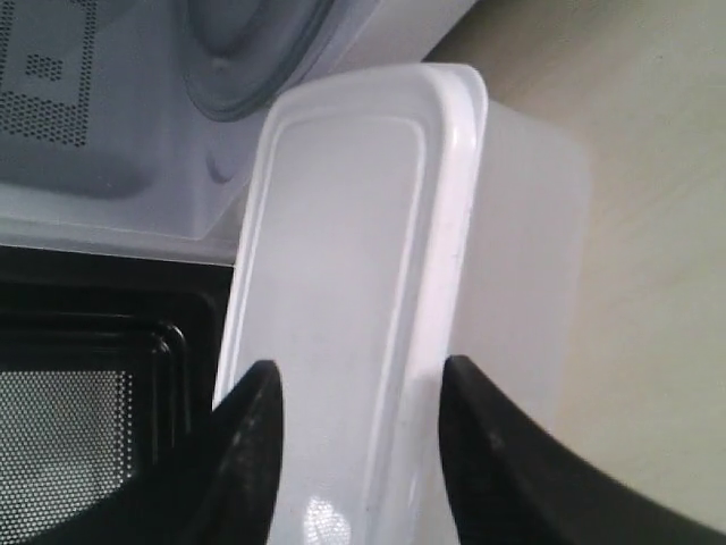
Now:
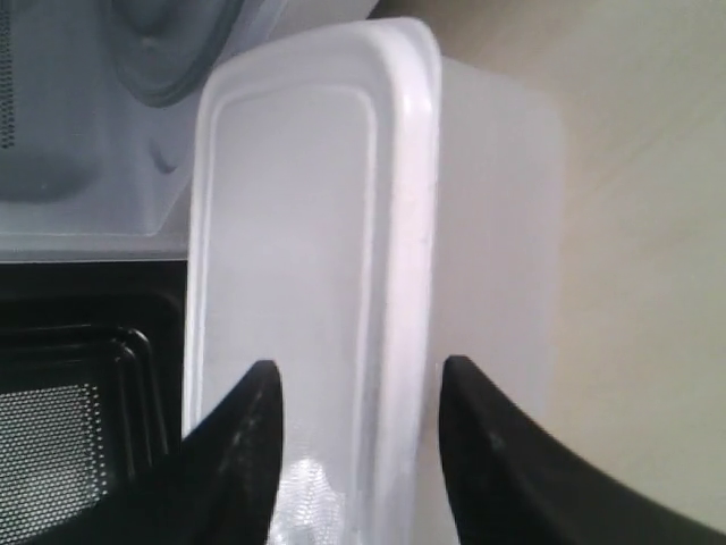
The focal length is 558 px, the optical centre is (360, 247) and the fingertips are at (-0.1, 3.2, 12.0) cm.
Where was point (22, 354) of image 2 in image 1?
[65, 337]
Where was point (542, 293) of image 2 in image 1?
[558, 317]
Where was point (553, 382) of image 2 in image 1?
[561, 397]
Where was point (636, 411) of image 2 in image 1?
[636, 426]
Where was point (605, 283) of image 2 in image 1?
[615, 311]
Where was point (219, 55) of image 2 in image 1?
[287, 80]
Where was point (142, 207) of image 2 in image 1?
[193, 212]
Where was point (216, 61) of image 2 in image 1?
[283, 86]
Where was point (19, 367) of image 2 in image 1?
[61, 348]
